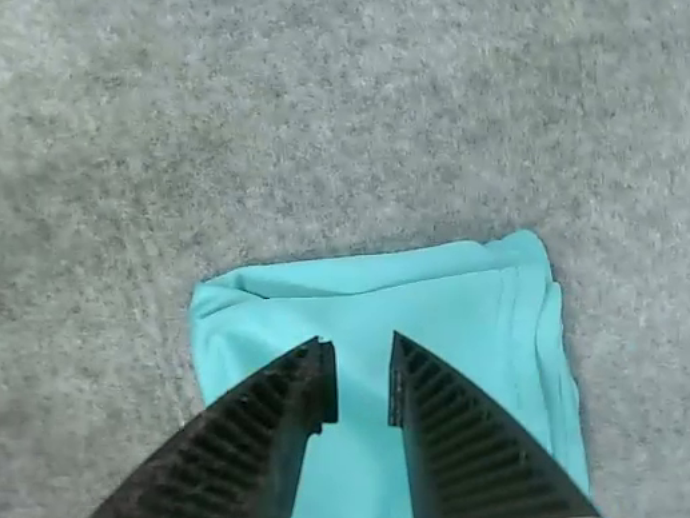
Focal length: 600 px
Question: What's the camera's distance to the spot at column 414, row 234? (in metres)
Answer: 0.293 metres

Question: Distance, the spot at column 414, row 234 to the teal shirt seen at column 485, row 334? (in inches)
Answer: 2.3 inches

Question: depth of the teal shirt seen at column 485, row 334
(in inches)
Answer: 11.0 inches

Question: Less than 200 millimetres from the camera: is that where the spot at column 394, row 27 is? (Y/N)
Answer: N

